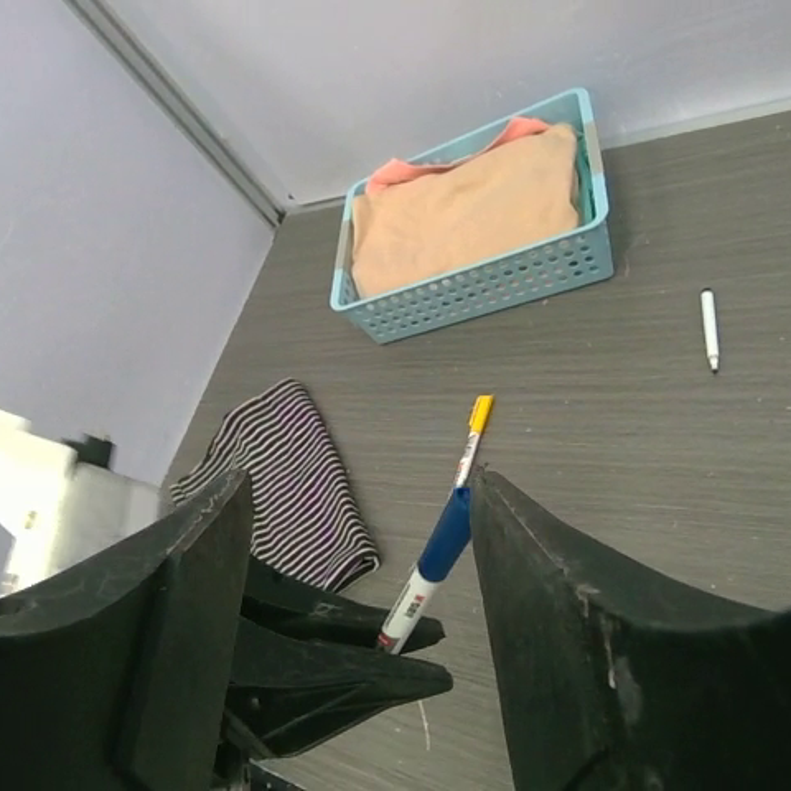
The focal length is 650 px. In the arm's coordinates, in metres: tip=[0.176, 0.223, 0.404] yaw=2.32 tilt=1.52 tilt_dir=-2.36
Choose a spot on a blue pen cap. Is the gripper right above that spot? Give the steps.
Blue pen cap: pixel (449, 539)
Going straight down, the gripper lands at: (674, 739)
Error right in the image: about -0.005 m
Error up in the image: about 0.012 m
Image right, in the arm's axes = (cos(yaw), sin(yaw)) = (cos(2.32), sin(2.32)) = (-0.681, 0.732)
Image up, in the arm's axes = (-sin(yaw), cos(yaw)) = (-0.732, -0.681)
Move = error right * image right + error up * image up = -0.005 * (-0.681, 0.732) + 0.012 * (-0.732, -0.681) = (-0.005, -0.012) m
Target = tip + move = (0.176, 0.223) + (-0.005, -0.012) = (0.171, 0.211) m
Distance to move = sqrt((-0.005)^2 + (-0.012)^2) = 0.013 m
Lined up (within 0.02 m)? 0.013 < 0.02, so yes
